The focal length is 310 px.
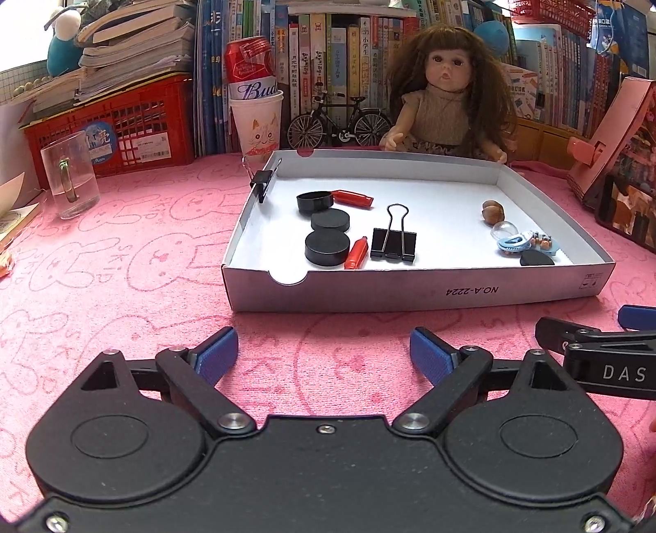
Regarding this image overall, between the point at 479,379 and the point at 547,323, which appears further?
the point at 547,323

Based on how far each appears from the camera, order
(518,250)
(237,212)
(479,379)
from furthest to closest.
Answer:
(237,212) > (518,250) > (479,379)

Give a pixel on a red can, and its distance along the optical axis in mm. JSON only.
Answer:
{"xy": [249, 63], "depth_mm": 321}

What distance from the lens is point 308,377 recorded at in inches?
5.71

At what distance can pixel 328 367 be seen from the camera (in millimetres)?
150

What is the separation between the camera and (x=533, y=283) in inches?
6.72

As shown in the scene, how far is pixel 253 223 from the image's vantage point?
230mm

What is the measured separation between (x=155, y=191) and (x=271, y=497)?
1.297 feet

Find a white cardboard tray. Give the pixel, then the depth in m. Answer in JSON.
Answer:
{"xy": [410, 293], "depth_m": 0.170}

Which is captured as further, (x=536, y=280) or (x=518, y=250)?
(x=518, y=250)

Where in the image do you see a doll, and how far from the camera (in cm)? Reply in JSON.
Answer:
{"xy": [447, 99], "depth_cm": 35.8}

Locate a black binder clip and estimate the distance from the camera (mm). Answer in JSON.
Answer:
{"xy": [392, 244], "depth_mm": 221}

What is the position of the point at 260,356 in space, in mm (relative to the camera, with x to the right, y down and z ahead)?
(-35, 52, 155)

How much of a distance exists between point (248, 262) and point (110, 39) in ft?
1.50

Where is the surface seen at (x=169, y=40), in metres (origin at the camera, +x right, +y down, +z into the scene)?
(-0.226, -0.314, 0.314)

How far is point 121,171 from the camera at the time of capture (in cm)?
42.8

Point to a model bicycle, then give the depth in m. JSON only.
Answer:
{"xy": [338, 123], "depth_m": 0.460}

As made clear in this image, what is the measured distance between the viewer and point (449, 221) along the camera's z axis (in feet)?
0.91

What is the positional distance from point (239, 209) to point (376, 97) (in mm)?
314

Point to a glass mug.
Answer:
[70, 181]

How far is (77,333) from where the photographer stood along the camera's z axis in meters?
0.15

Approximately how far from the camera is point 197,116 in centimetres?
41.9

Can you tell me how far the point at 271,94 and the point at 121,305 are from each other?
0.32 metres
